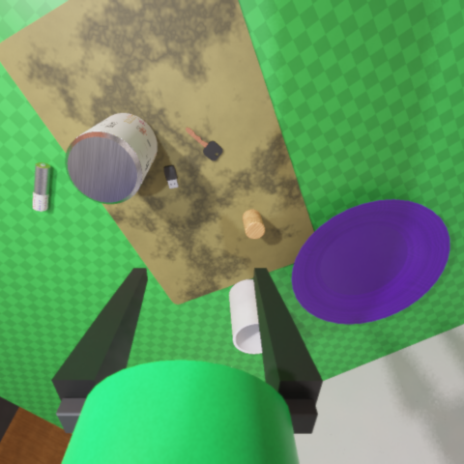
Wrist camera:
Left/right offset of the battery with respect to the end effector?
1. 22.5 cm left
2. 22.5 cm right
1
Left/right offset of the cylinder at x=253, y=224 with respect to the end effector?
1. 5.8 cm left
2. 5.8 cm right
2
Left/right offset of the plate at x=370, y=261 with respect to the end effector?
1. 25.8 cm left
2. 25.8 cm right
2
